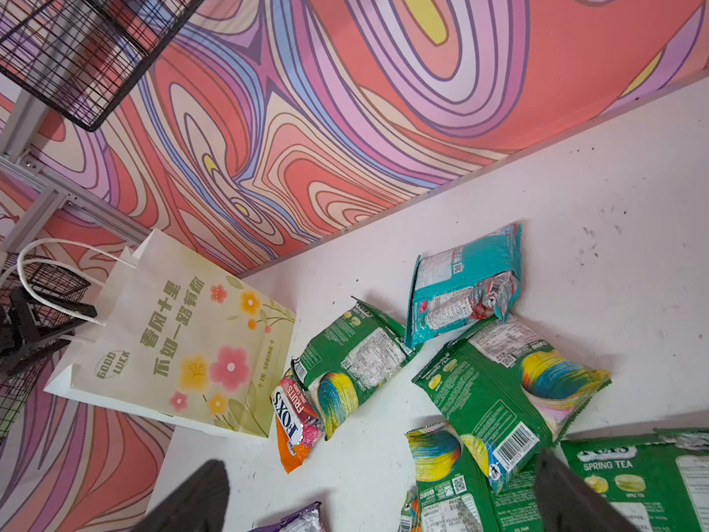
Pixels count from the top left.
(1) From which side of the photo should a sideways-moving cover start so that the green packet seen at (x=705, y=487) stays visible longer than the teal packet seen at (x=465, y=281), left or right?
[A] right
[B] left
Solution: B
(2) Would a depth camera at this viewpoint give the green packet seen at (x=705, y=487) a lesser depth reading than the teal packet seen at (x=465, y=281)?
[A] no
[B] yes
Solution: B
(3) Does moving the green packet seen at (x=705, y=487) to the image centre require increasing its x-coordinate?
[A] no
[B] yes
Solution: A
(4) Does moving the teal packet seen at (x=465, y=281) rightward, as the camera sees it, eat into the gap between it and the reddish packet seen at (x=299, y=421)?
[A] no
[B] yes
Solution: A
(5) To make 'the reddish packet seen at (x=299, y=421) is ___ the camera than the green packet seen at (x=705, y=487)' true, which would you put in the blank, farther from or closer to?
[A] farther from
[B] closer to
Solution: A
